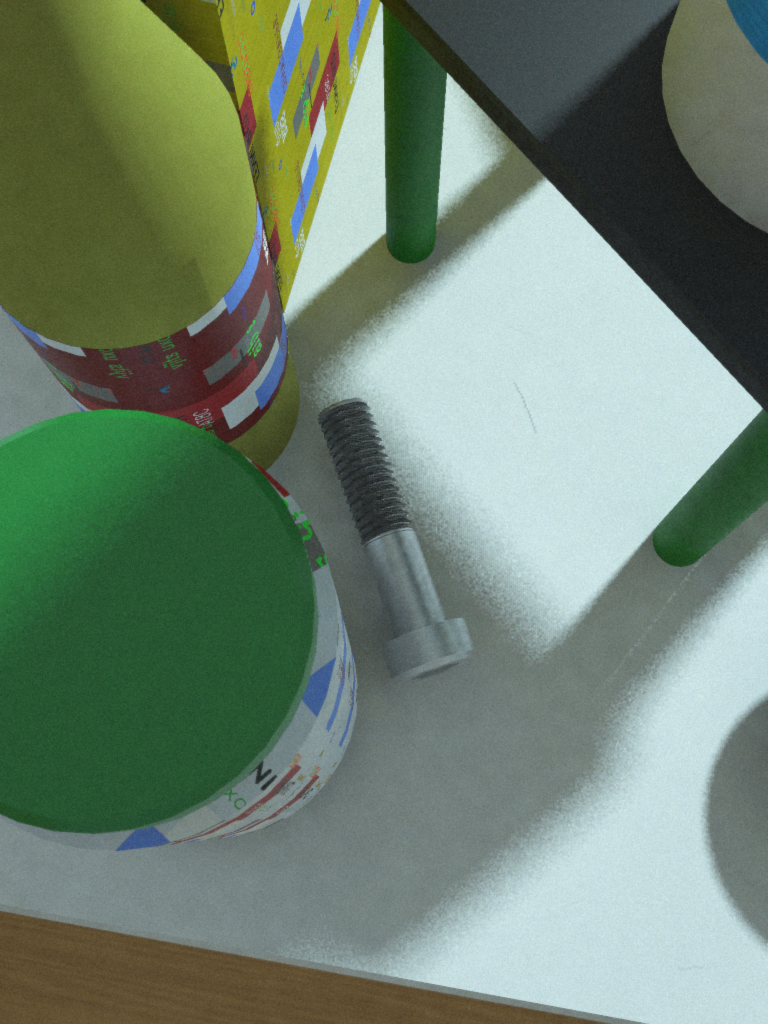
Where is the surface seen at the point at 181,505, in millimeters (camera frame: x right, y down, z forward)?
(-34, -1, 201)

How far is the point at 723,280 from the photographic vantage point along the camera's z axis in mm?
231

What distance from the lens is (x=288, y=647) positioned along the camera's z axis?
195mm

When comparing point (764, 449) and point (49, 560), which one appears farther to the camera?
point (764, 449)

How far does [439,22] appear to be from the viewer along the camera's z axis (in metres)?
0.246

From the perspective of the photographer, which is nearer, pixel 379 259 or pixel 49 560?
pixel 49 560

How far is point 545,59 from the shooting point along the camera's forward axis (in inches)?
9.60

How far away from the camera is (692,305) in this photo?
23.0 centimetres

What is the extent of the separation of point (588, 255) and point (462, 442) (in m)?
0.073

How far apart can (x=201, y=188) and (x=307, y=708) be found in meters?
0.095

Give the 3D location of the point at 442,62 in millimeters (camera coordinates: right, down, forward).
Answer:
(12, -94, 250)

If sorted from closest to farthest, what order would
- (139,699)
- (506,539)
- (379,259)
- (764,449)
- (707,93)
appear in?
(139,699)
(707,93)
(764,449)
(506,539)
(379,259)

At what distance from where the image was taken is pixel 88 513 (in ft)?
0.660

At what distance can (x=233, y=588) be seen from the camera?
0.198m

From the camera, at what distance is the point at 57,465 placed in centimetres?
20.3

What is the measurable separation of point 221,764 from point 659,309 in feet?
0.760

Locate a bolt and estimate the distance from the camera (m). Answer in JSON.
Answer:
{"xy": [392, 550], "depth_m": 0.327}

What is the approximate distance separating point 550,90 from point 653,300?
13.6cm
